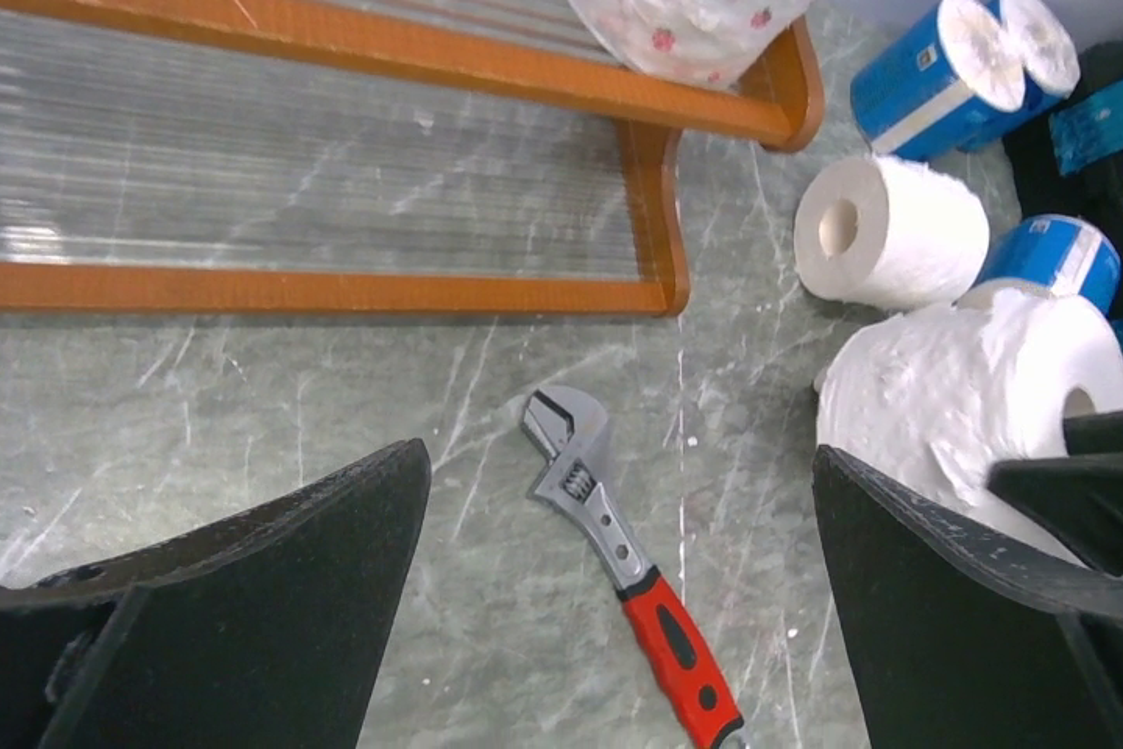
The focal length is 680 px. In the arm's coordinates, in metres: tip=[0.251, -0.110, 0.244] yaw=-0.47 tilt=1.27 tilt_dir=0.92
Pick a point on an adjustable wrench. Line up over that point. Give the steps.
Adjustable wrench: pixel (566, 422)
Going straight down, the gripper lands at: (403, 542)
Error right in the image ≈ 0.080 m
Error up in the image ≈ 0.072 m
Image right, in the arm's axes = (cos(yaw), sin(yaw)) = (cos(-0.47), sin(-0.47)) = (0.892, -0.453)
Image up, in the arm's axes = (-sin(yaw), cos(yaw)) = (0.453, 0.892)
Move = error right × image right + error up × image up = 0.080 × (0.892, -0.453) + 0.072 × (0.453, 0.892) = (0.104, 0.028) m
New position = tip + move = (0.251, -0.110) + (0.104, 0.028) = (0.355, -0.082) m
Length of the move = √(0.104² + 0.028²) = 0.108 m
Lined up before the move (within 0.02 m)? 0.108 ≥ 0.02, so no
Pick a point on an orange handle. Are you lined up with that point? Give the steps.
Orange handle: pixel (687, 670)
Going straight down, the gripper lands at: (403, 542)
Error right in the image ≈ 0.162 m
Error up in the image ≈ -0.062 m
Image right, in the arm's axes = (cos(yaw), sin(yaw)) = (cos(-0.47), sin(-0.47)) = (0.892, -0.453)
Image up, in the arm's axes = (-sin(yaw), cos(yaw)) = (0.453, 0.892)
Move = error right × image right + error up × image up = 0.162 × (0.892, -0.453) + (-0.062) × (0.453, 0.892) = (0.116, -0.129) m
New position = tip + move = (0.251, -0.110) + (0.116, -0.129) = (0.367, -0.239) m
Length of the move = √(0.116² + (-0.129)²) = 0.173 m
Lined up (within 0.02 m)? 0.173 ≥ 0.02, so no
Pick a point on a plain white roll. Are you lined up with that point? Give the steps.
Plain white roll: pixel (892, 234)
Going straight down, the gripper lands at: (403, 542)
Error right in the image ≈ 0.272 m
Error up in the image ≈ 0.211 m
Image right, in the arm's axes = (cos(yaw), sin(yaw)) = (cos(-0.47), sin(-0.47)) = (0.892, -0.453)
Image up, in the arm's axes = (-sin(yaw), cos(yaw)) = (0.453, 0.892)
Move = error right × image right + error up × image up = 0.272 × (0.892, -0.453) + 0.211 × (0.453, 0.892) = (0.338, 0.065) m
New position = tip + move = (0.251, -0.110) + (0.338, 0.065) = (0.589, -0.045) m
Length of the move = √(0.338² + 0.065²) = 0.344 m
Lined up (within 0.02 m)? 0.344 ≥ 0.02, so no
